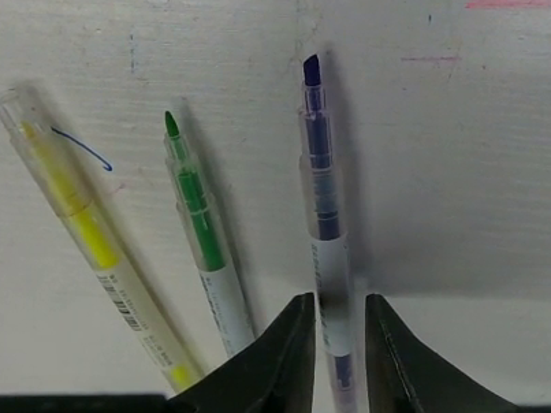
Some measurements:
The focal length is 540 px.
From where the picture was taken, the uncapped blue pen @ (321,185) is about 12.9 cm away.
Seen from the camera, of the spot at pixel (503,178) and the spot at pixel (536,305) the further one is the spot at pixel (536,305).
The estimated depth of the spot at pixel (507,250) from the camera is 13.3 cm.
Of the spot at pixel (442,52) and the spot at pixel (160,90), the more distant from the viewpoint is the spot at pixel (160,90).
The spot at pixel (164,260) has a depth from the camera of 16.3 cm.
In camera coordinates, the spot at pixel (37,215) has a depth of 16.3 cm.
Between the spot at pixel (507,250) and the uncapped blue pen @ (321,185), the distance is 5.2 cm.
